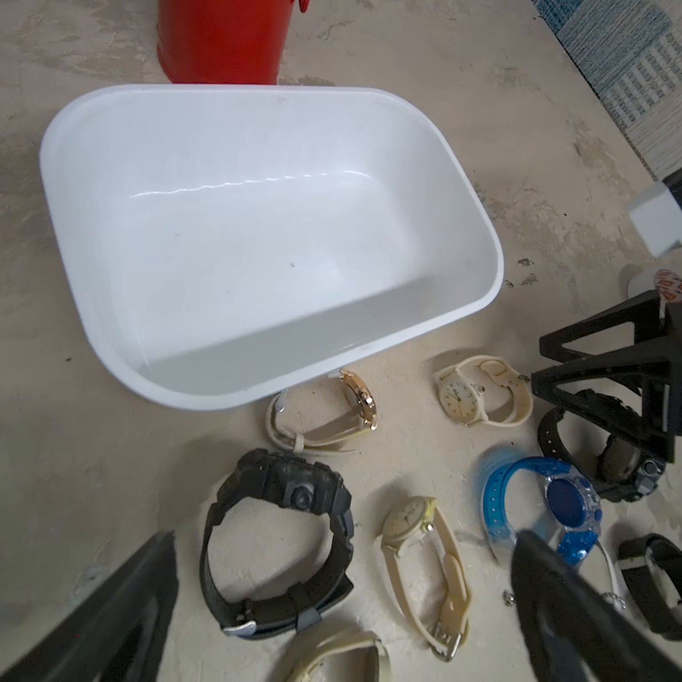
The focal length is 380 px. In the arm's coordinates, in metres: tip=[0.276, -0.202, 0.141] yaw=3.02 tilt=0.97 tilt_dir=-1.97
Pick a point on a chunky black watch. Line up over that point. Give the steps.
Chunky black watch: pixel (281, 544)
Spot straight below the gripper: (261, 538)
Error right in the image ≈ 0.010 m
Error up in the image ≈ -0.003 m
Image right, in the arm's axes = (cos(yaw), sin(yaw)) = (cos(3.02), sin(3.02)) = (-0.993, 0.121)
Image up, in the arm's axes = (-sin(yaw), cos(yaw)) = (-0.121, -0.993)
Move = error right * image right + error up * image up = 0.010 * (-0.993, 0.121) + (-0.003) * (-0.121, -0.993) = (-0.010, 0.004) m
Goal = tip + move = (0.276, -0.202) + (-0.010, 0.004) = (0.266, -0.198) m
Distance to move = sqrt((-0.010)^2 + 0.004^2) = 0.011 m
Already lined up (within 0.02 m)? 0.011 < 0.02, so yes
